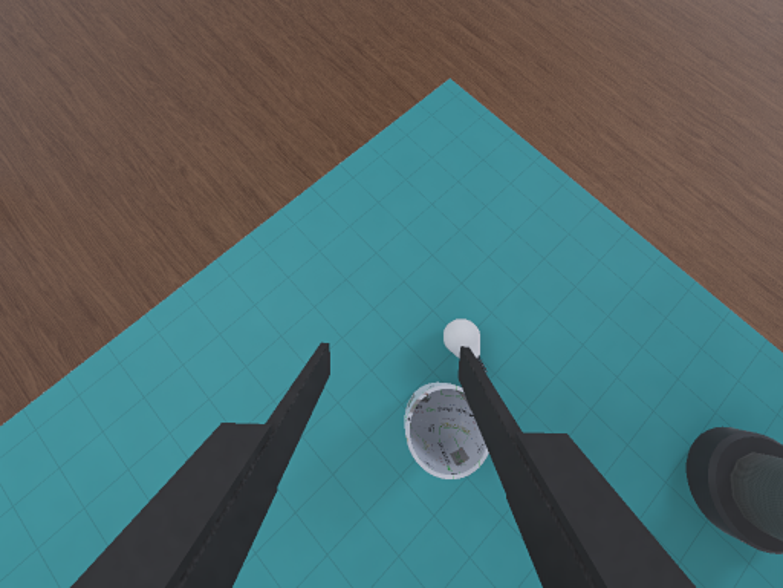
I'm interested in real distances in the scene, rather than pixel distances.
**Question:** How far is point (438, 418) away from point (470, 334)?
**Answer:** 84 mm

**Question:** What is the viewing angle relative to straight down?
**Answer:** 13°

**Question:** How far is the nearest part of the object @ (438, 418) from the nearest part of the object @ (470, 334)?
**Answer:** 15 mm

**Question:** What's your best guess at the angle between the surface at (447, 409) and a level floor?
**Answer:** 0°

